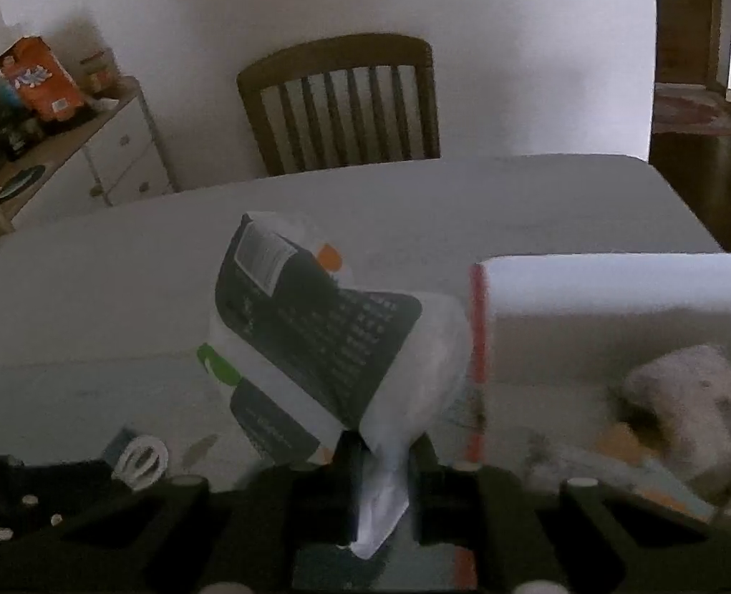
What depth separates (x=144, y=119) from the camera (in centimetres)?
124.7

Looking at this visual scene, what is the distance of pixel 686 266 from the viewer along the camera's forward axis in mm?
278

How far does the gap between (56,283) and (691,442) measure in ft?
2.26

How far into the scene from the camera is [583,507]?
76 mm

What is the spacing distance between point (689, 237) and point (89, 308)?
0.64 metres

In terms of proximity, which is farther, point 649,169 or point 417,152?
point 417,152

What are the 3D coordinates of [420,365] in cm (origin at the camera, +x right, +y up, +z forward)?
(1.4, -1.7, 13.3)

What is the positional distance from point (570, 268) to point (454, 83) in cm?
102.7

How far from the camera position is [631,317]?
12.20 inches

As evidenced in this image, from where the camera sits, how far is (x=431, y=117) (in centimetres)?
116.8

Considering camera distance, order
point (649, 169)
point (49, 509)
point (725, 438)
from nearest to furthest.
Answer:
point (49, 509)
point (725, 438)
point (649, 169)

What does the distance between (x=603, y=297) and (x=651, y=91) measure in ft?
3.73

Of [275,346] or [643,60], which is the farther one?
[643,60]

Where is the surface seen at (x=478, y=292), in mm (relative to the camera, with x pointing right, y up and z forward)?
(62, 3, 290)

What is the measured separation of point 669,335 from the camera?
31.2cm

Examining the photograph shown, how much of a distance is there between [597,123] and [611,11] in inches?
11.85

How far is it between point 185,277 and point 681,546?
0.55 meters

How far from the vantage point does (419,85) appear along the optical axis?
3.690ft

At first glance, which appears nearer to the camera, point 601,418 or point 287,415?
point 287,415

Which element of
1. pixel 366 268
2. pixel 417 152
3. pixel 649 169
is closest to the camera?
pixel 366 268

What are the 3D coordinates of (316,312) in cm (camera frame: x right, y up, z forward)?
(-1.4, -0.4, 15.1)

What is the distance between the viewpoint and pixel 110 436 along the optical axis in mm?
401

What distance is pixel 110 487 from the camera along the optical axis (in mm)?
190
